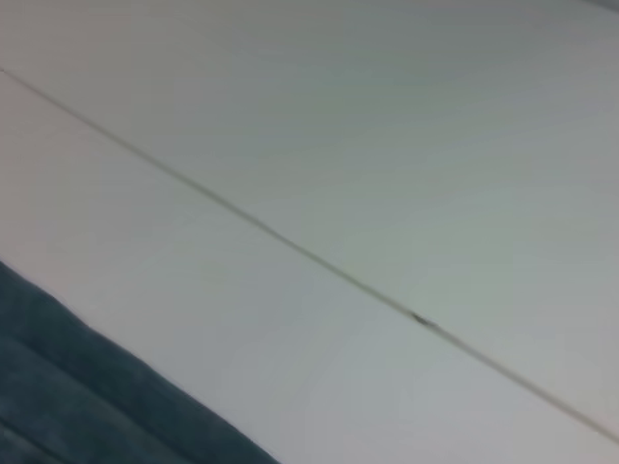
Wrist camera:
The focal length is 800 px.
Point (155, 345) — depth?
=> 358 millimeters
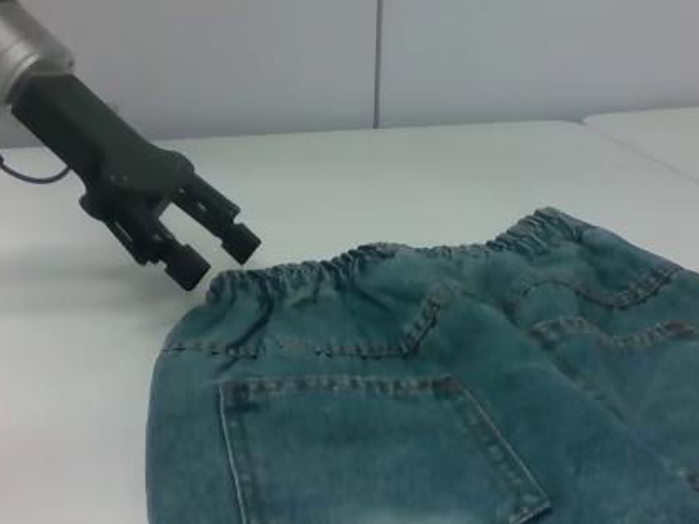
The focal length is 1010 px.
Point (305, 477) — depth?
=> 417 millimeters
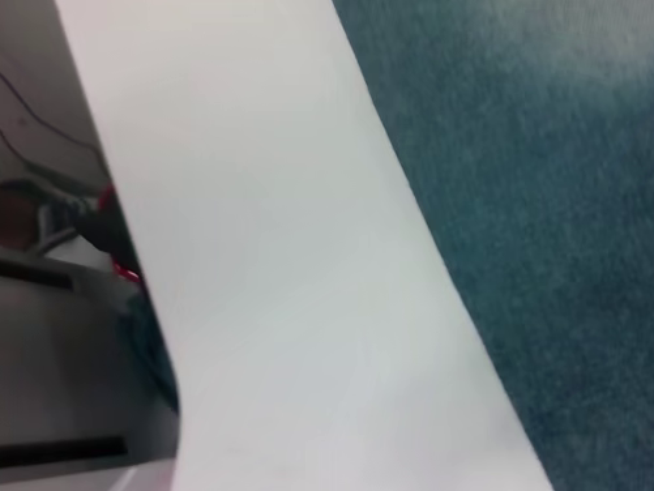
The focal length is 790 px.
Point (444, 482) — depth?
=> 215 millimeters
